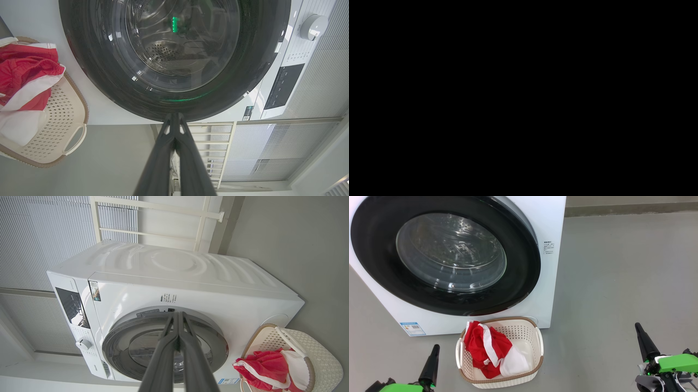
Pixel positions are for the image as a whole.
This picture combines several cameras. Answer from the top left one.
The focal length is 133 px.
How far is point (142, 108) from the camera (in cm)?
38.6
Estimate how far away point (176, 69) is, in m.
0.38
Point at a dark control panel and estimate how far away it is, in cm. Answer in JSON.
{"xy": [283, 87], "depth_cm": 39.0}
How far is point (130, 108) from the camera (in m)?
0.39
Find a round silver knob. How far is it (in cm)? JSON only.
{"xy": [313, 26], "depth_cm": 27.9}
